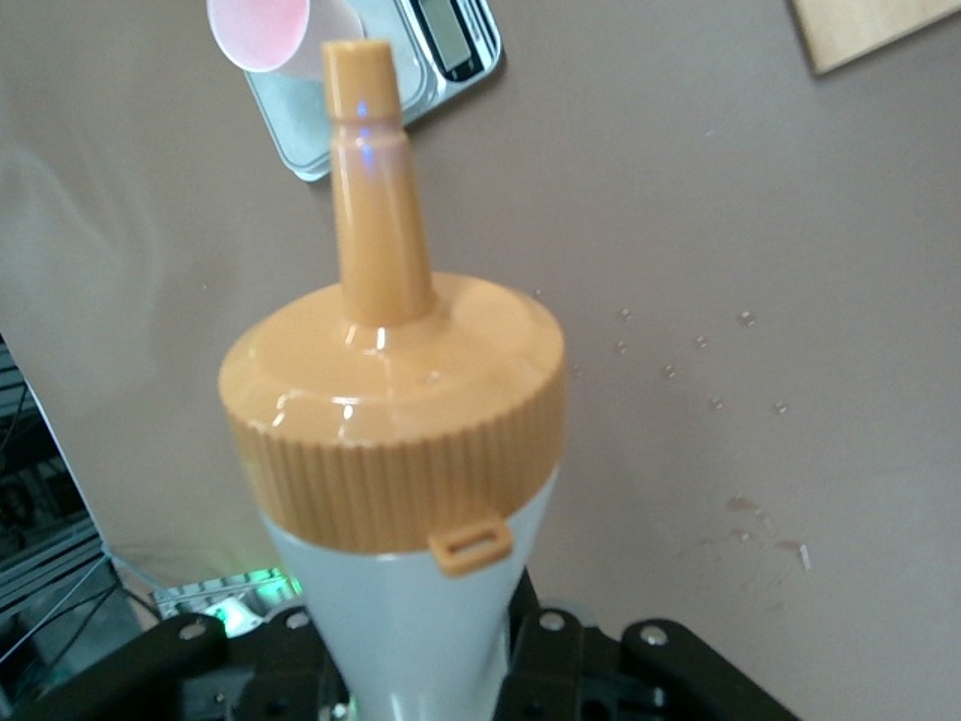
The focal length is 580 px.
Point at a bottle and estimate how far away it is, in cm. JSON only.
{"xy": [395, 398], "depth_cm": 8.3}
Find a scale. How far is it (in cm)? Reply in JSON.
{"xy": [445, 41], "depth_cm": 42.6}
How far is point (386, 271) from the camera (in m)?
0.091
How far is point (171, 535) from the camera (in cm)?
69.2
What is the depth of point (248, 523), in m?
0.641
